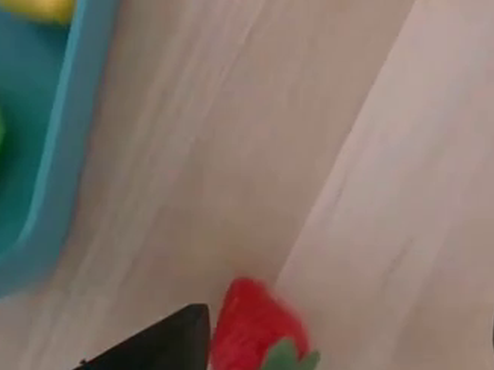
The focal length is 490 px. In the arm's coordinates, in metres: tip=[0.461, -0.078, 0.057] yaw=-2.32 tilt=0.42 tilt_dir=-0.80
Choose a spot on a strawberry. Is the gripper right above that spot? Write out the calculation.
Strawberry: pixel (249, 332)
Going straight down, the gripper lands at: (330, 302)
Offset right in the picture ≈ -0.026 m
Offset up in the picture ≈ -0.007 m
Picture right, in the arm's axes = (cos(yaw), sin(yaw)) = (cos(-2.32), sin(-2.32)) = (-0.681, -0.732)
Picture up, in the arm's axes = (-sin(yaw), cos(yaw)) = (0.732, -0.681)
Move = offset right × picture right + offset up × picture up = -0.026 × (-0.681, -0.732) + (-0.007) × (0.732, -0.681) = (0.013, 0.024) m
Target = tip + move = (0.461, -0.078) + (0.013, 0.024) = (0.474, -0.054) m
Distance to move = √(0.013² + 0.024²) = 0.027 m
Lined up (within 0.02 m)? 0.027 ≥ 0.02, so no
